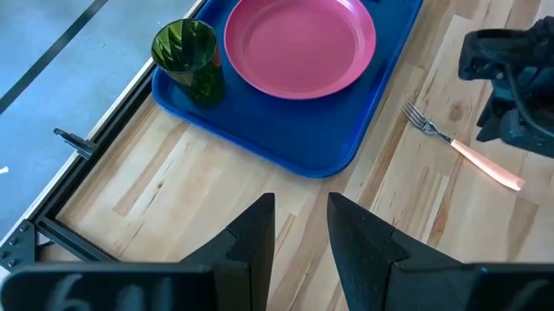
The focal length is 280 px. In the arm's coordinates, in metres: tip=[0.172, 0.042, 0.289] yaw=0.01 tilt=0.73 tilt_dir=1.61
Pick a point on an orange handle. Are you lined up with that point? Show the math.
Orange handle: pixel (503, 176)
Spot straight below the gripper: (293, 251)
Gap right in the picture: about 0.317 m
Gap up in the picture: about 0.103 m
Picture right, in the arm's axes = (cos(yaw), sin(yaw)) = (cos(0.01), sin(0.01)) = (1.000, 0.010)
Picture up, in the arm's axes = (-sin(yaw), cos(yaw)) = (-0.010, 1.000)
Move = gap right * picture right + gap up * picture up = 0.317 * (1.000, 0.010) + 0.103 * (-0.010, 1.000) = (0.316, 0.106) m
New position = tip + move = (0.172, 0.042) + (0.316, 0.106) = (0.488, 0.148) m
Distance to move = sqrt(0.316^2 + 0.106^2) = 0.333 m
Lined up (within 0.02 m)? 0.333 >= 0.02, so no
